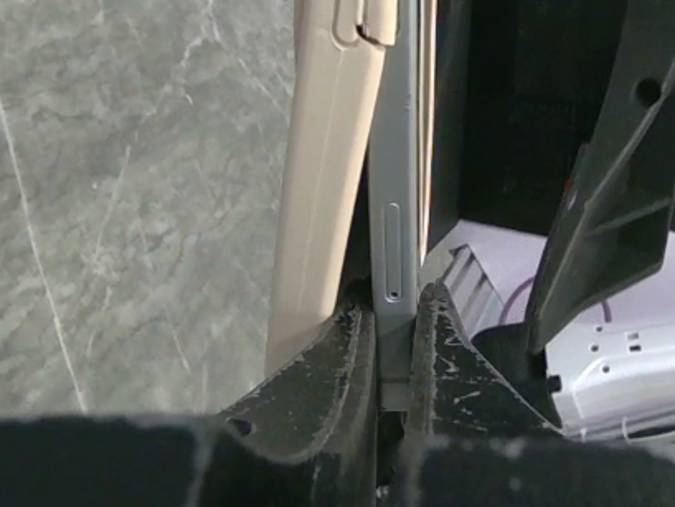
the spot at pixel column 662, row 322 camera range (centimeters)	51
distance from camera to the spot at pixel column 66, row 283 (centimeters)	43
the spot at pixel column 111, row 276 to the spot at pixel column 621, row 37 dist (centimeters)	34
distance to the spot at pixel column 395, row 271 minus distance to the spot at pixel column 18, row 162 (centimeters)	-31
